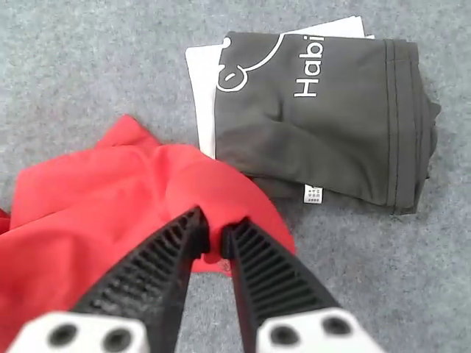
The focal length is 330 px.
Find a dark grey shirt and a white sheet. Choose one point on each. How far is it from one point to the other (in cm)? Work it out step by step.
Dark grey shirt: pixel (324, 118), depth ≈ 27.7 cm
White sheet: pixel (199, 88), depth ≈ 30.8 cm
Offset across the image ≈ 11.1 cm
Depth offset = 30.8 − 27.7 = 3.1 cm
Distance = √(offset across the image² + depth offset²) = √(11.1² + 3.1²) = 11.5 cm
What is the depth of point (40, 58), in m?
0.328
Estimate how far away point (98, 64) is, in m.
0.324
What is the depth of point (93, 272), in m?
0.248
